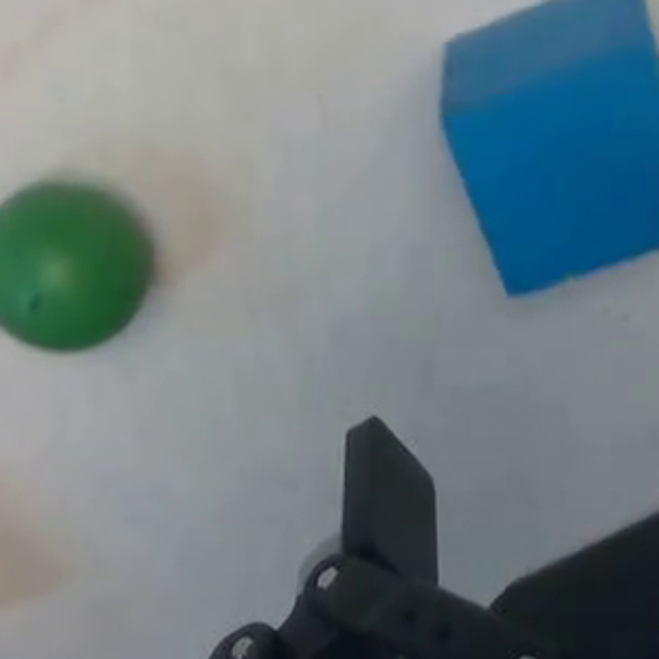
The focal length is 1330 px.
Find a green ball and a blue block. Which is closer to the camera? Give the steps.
Green ball: at (62, 260), depth ≈ 33.4 cm
Blue block: at (559, 117), depth ≈ 28.9 cm
Compare the depths: 28.9 < 33.4
Answer: blue block
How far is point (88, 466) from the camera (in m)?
0.419
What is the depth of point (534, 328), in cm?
38.4
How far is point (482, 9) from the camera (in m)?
0.331
